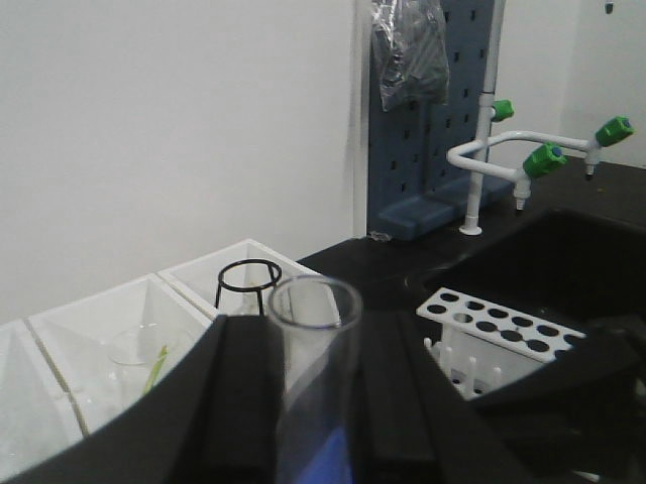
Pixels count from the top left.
Is the surface at (63,381) farther from the camera than the white rack near (500,329), or is it the other way around?
Answer: The white rack near (500,329).
what depth is the surface at (474,209) at
Use mm.
Answer: Around 1017 millimetres.
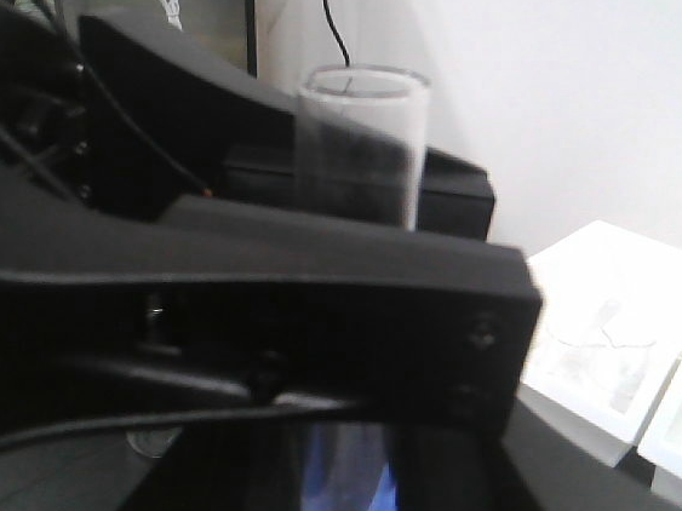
what depth is the tube near (362,148) at
Use mm.
Answer: Around 90 millimetres.
